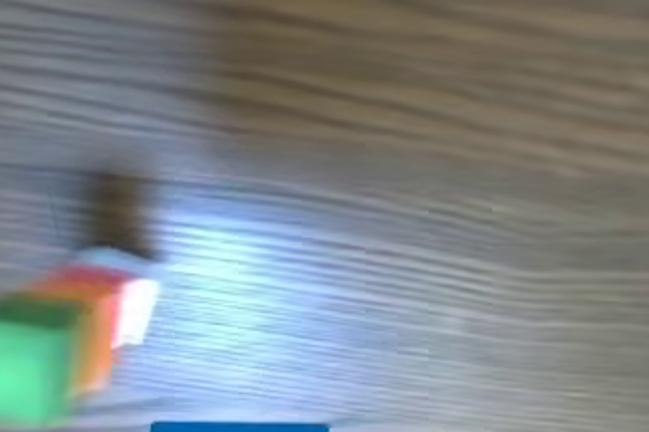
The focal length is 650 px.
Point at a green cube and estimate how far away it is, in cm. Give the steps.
Location: (14, 337)
Edge pixels: (1, 422), (22, 293)
Size in pixels = √((22 - 1)² + (422 - 293)²) = 131 px
Physical size ≈ 3.5 cm
Depth = focal length · physical size / size in pixels = 650 · 3.5 / 131 = 17.4 cm
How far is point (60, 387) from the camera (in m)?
0.168
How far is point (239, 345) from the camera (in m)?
0.262
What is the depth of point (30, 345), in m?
0.161
